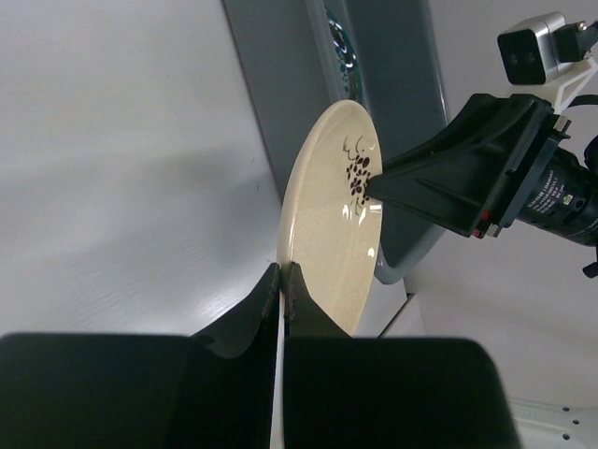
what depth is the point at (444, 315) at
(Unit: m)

0.804 meters.

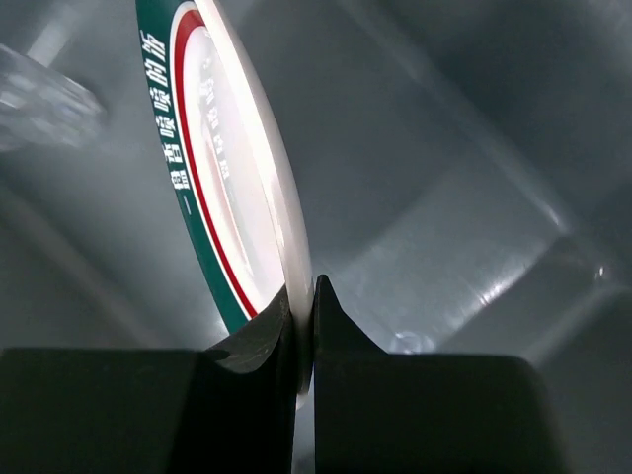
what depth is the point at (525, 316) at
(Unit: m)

0.298 meters.

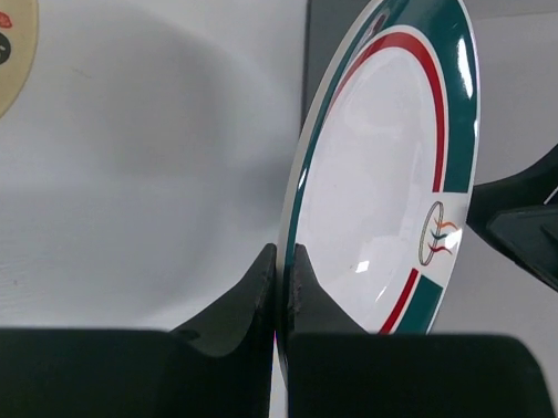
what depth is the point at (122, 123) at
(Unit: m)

0.287 meters.

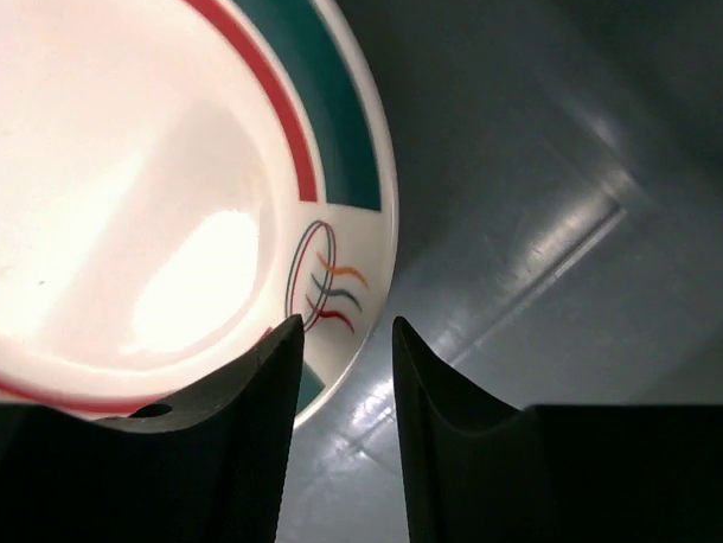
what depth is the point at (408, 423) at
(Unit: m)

0.100 meters.

